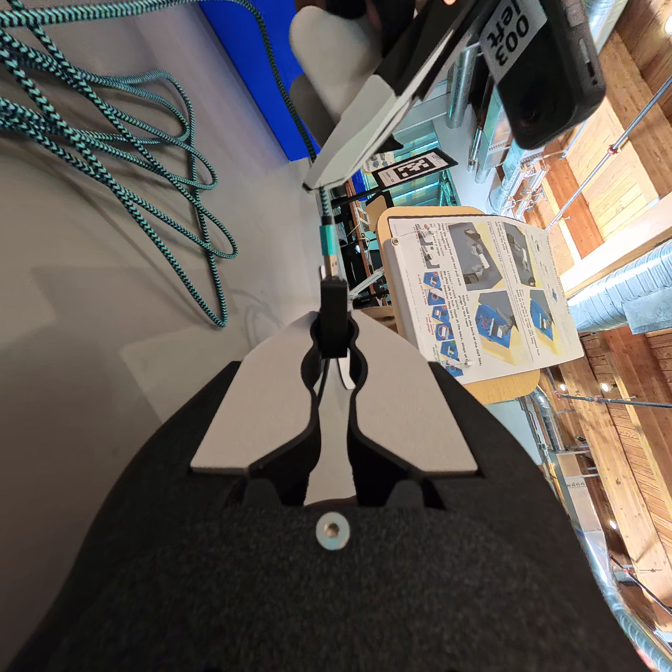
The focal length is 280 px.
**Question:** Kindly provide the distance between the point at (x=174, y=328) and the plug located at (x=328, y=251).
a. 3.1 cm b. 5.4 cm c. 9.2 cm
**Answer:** c

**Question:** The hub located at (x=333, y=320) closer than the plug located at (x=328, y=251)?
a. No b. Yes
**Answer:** b

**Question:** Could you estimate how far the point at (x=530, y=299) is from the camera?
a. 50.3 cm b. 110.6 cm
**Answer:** a

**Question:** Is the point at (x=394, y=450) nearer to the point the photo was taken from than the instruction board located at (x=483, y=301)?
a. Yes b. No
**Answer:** a

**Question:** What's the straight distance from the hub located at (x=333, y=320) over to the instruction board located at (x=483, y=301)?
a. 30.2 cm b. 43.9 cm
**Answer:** b

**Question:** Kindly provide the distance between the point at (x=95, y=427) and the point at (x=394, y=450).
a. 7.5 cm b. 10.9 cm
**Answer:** b

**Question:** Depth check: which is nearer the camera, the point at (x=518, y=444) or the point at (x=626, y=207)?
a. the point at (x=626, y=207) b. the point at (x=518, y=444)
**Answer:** b

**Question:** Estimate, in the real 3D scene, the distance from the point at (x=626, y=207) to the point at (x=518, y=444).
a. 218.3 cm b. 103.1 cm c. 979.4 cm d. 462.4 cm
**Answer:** d

